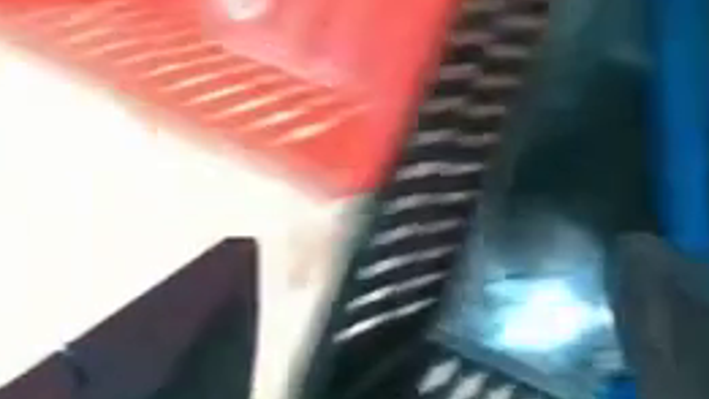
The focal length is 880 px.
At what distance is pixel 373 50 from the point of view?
8.44 inches

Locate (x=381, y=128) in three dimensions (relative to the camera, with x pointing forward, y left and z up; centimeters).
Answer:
(15.8, -0.5, 1.3)

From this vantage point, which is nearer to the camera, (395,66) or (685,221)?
(685,221)

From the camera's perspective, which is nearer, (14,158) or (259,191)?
(259,191)

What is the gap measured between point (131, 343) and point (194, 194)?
16.2 centimetres

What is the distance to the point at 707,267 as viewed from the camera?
9.4 cm

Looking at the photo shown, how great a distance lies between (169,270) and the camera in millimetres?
241

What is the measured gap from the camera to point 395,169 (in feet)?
0.538

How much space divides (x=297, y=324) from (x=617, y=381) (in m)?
0.080

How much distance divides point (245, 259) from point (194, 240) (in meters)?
0.143

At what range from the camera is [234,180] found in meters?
0.232

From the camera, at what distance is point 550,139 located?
201 mm

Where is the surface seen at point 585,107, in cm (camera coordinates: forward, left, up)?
(19.8, -5.2, 2.1)

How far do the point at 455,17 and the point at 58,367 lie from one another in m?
0.106

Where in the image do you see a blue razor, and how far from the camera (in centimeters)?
(680, 58), 18.5 centimeters

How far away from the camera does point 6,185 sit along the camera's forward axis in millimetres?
255

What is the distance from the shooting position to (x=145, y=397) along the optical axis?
0.223 ft
